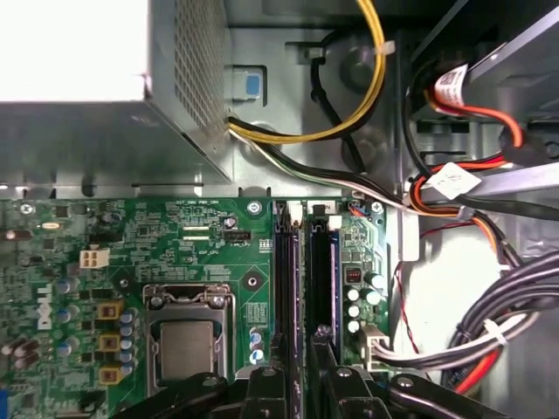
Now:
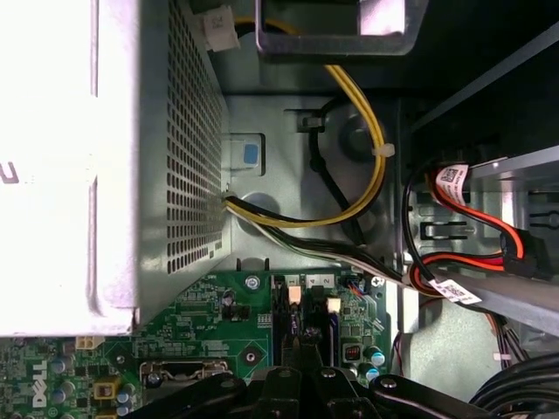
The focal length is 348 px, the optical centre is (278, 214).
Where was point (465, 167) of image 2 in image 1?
[464, 68]
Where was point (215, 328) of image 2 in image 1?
[217, 253]
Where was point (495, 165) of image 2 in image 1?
[494, 57]
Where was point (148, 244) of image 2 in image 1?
[159, 35]
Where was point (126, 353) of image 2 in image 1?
[129, 277]
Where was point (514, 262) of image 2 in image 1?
[513, 149]
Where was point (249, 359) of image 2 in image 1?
[251, 283]
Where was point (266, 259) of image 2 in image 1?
[268, 188]
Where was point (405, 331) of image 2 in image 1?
[406, 259]
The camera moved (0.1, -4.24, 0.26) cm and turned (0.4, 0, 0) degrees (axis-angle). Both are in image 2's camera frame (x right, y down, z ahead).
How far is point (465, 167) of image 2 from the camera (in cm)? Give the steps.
Same point in image 1: (464, 68)
Lens distortion: small
Corrected for the turn = (464, 68) rotated by (-0.4, 0, 0) degrees = (463, 71)
Disparity in y = 71 - 167 = -96 px
Pixels from centre = 71 - 214 = -143 px
Depth = (focal length * move down - pixels from centre * move ahead) / disparity = (348 * (-4.24) - (-143) * 0.26) / (-96) = (-1475.52 - (-37.18)) / (-96) = -1438.34 / (-96) = 15.0 cm
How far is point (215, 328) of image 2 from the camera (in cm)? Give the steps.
Same point in image 1: (217, 253)
Lens distortion: small
Corrected for the turn = (217, 253) rotated by (-0.4, 0, 0) degrees = (217, 255)
Disparity in y = 255 - 328 = -73 px
Pixels from centre = 255 - 214 = 41 px
Depth = (focal length * move down - pixels from centre * move ahead) / disparity = (348 * (-4.24) - 41 * 0.26) / (-73) = (-1475.52 - 10.66) / (-73) = -1486.18 / (-73) = 20.4 cm
